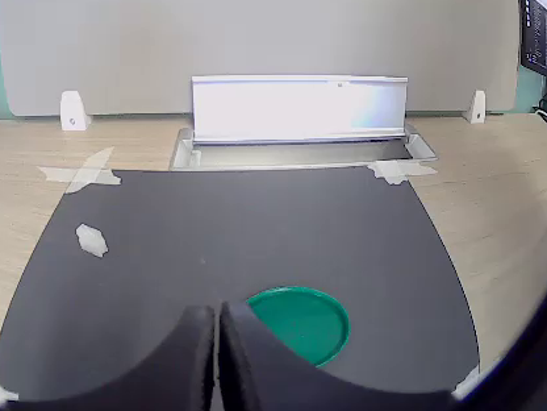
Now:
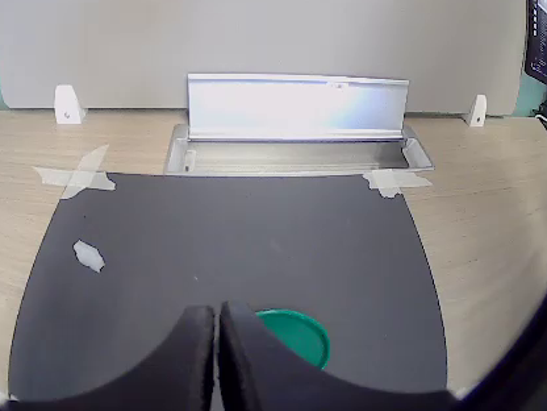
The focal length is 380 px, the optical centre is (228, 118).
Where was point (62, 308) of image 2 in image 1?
[60, 294]
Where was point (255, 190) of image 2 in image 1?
[262, 181]
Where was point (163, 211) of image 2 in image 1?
[169, 202]
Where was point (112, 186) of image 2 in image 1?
[117, 181]
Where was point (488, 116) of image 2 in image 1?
[488, 113]
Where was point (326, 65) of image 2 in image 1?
[327, 65]
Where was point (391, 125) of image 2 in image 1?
[392, 123]
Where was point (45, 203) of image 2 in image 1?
[48, 197]
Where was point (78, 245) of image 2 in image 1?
[80, 229]
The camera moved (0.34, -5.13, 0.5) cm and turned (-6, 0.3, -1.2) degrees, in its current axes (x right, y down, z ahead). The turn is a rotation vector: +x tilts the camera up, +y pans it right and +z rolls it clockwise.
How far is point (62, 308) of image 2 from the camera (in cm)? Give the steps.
In image 1: (60, 294)
Lens distortion: too large to triangulate
Depth by eye: about 24.7 cm
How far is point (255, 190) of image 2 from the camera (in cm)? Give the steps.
In image 1: (262, 181)
Lens distortion: small
Without the rotation = (262, 181) rotated by (6, -0.3, 1.2) degrees = (259, 141)
Disparity in y = 141 - 190 = -49 px
Pixels from centre = 141 - 118 = 23 px
Depth = (focal length * move down - pixels from centre * move ahead) / disparity = (380 * (-5.13) - 23 * 0.5) / (-49) = (-1949.4 - 11.5) / (-49) = -1960.9 / (-49) = 40.0 cm
